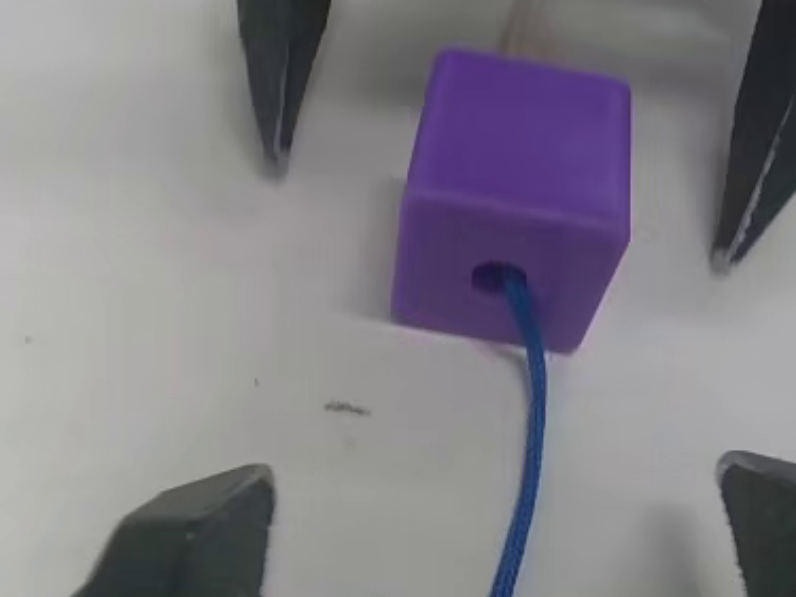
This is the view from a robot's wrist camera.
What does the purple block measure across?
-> 2.8 centimeters.
